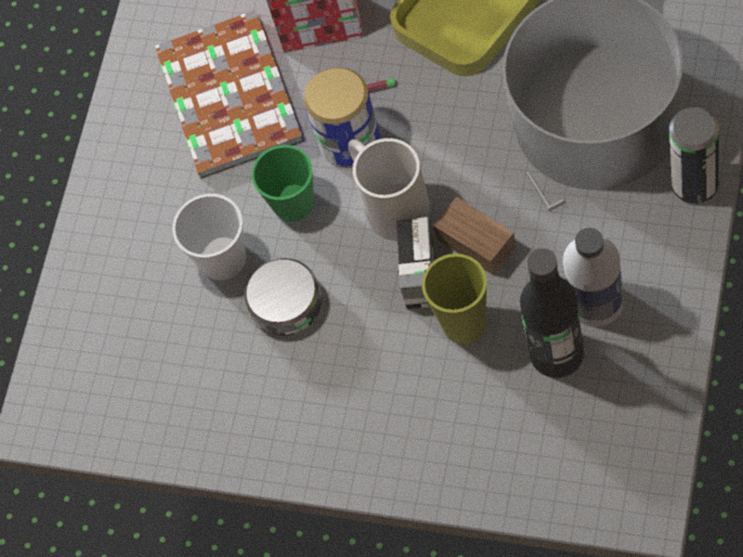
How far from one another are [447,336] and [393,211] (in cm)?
15.2

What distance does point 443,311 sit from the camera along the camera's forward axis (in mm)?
2354

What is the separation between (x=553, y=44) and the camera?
2568 mm

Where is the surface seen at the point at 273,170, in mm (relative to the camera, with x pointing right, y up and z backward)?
(-113, 125, -2534)

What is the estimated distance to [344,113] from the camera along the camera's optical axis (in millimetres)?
2474

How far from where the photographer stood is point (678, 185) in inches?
96.81

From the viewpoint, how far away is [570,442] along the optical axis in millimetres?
2383

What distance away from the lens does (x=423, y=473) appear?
7.843ft

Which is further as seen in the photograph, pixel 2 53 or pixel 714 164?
pixel 2 53

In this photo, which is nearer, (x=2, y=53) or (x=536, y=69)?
(x=536, y=69)

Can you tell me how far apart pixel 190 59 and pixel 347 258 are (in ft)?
1.094

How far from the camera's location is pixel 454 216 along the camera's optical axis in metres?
2.480

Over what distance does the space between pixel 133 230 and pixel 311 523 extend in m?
0.836

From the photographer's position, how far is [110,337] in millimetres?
2517

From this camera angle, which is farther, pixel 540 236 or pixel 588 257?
pixel 540 236

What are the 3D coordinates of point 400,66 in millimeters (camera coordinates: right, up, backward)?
(35, 253, -2620)

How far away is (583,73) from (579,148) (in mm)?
183
